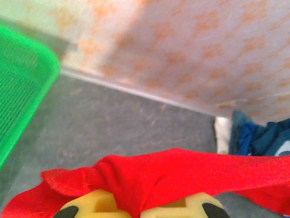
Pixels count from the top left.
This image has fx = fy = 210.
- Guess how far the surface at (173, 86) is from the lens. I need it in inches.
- The surface at (173, 86) sits about 25.4 in away.
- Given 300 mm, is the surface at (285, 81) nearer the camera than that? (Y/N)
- N
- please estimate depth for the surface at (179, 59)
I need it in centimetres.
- It's 54.1 cm away.
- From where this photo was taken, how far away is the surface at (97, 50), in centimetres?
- Roughly 51.7 cm.
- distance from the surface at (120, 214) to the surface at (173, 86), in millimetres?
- About 601 mm.
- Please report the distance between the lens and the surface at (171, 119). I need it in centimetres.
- 65.0 cm, roughly.
